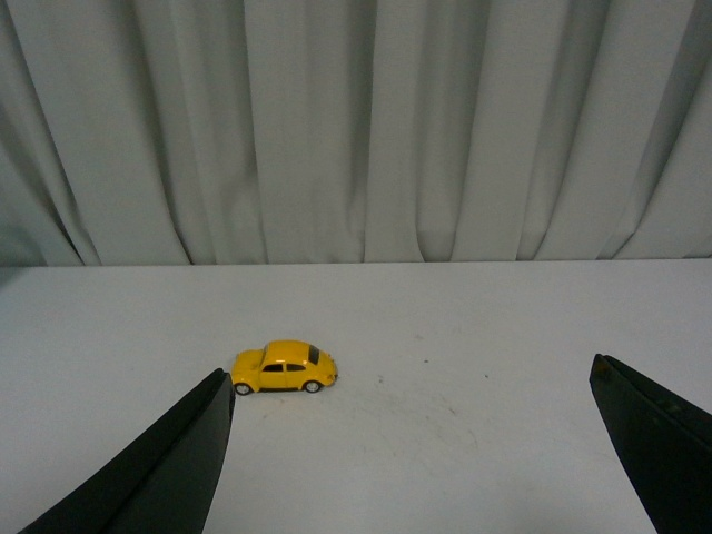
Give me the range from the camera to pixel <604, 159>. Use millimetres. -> 534 millimetres
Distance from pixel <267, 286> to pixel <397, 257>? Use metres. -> 0.190 metres
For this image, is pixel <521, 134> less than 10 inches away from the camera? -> no
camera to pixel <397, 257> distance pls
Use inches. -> 23.5 inches
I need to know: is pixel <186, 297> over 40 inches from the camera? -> no
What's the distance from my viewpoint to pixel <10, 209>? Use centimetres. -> 55.9 centimetres
